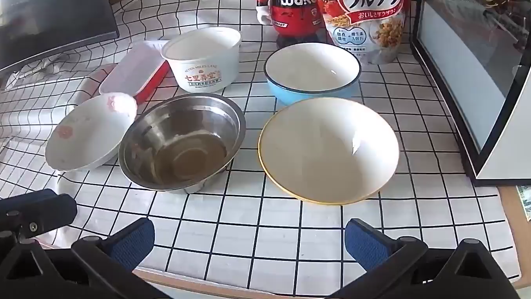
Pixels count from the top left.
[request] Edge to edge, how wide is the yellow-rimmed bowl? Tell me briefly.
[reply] About 155 mm across.
